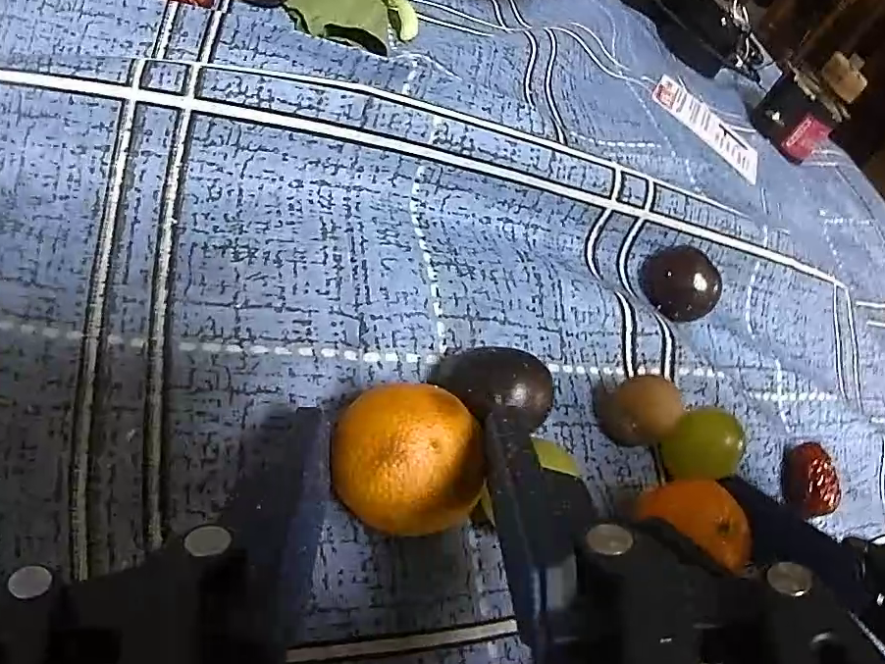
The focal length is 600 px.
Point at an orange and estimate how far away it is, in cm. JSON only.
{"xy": [408, 445], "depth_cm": 11.1}
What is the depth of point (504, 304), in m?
0.173
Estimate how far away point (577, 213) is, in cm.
20.4
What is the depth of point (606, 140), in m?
0.259
